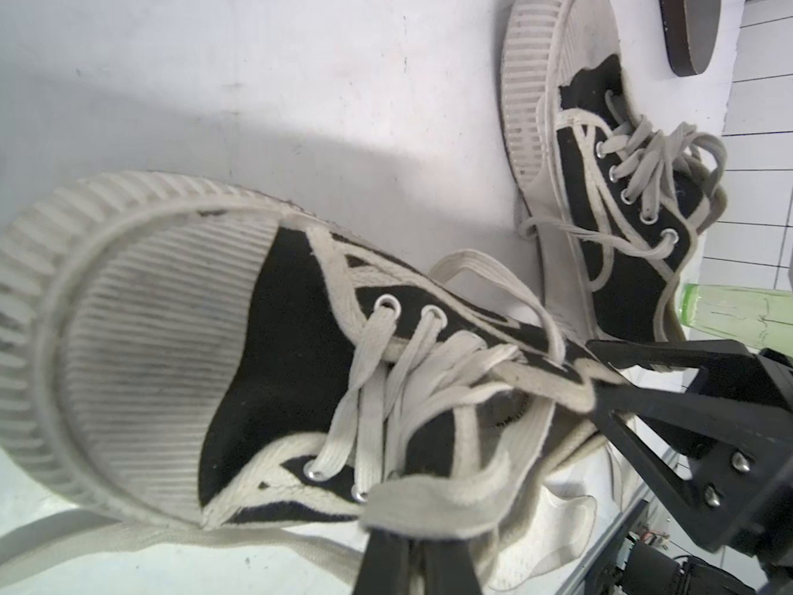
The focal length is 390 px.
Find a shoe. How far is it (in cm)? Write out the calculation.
Pixel: (622, 194)
Edges: (512, 170), (712, 136)
Span in the image = √((712 − 512)² + (170 − 136)²) = 203 px
True span ≈ 10.5 cm
Depth = focal length × true span / span in the image = 390 × 10.5 / 203 = 20.2 cm
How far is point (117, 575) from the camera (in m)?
0.125
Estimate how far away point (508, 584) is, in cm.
31.5
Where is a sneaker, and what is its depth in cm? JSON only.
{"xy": [216, 362], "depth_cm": 9.9}
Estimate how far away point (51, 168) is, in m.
0.098
